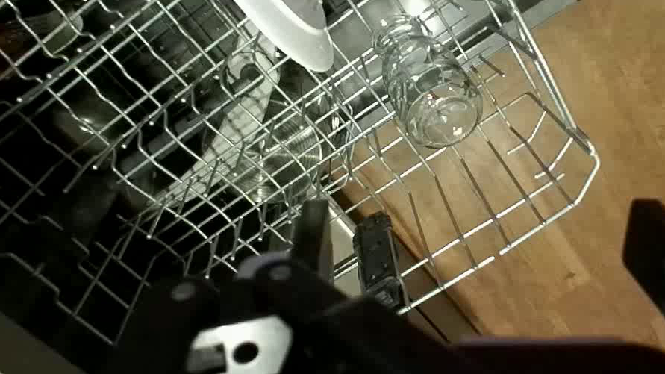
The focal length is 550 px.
Say how far the surface at 86,287 is from the surface at 182,65. Close to 26.8 cm.
The surface at 376,281 — depth? About 61.6 cm.
Given 28 cm, is the surface at 209,45 nearer the camera than that? Reply YES or NO. NO
Estimate the distance between the camera and the surface at 404,232. Somewhere near 143.8 cm.
Which one is more distant from the lens: the surface at 182,65 or the surface at 477,159? The farther one is the surface at 477,159.
At what distance from the camera does the surface at 86,287 appear? It's 63.5 cm away.
